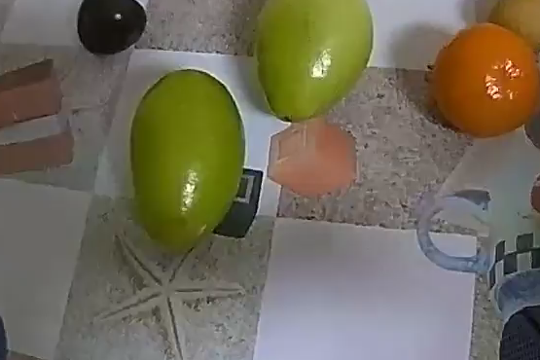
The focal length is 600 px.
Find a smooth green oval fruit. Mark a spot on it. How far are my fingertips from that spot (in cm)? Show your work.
Where the fingertips would meet: pixel (246, 286), depth ≈ 13.1 cm
Smooth green oval fruit: pixel (186, 132), depth ≈ 17.8 cm
Ahead = object depth - fingertip depth = 17.8 - 13.1 = 4.7 cm
Right of the fingertips ≈ -1.8 cm
Down from the fingertips ≈ -3.4 cm
Distance = sqrt(ahead^2 + right^2 + down^2) = sqrt(4.7^2 + (-1.8)^2 + (-3.4)^2) = 6.1 cm
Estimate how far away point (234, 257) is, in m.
0.192
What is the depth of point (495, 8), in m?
0.201
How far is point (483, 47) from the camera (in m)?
0.179
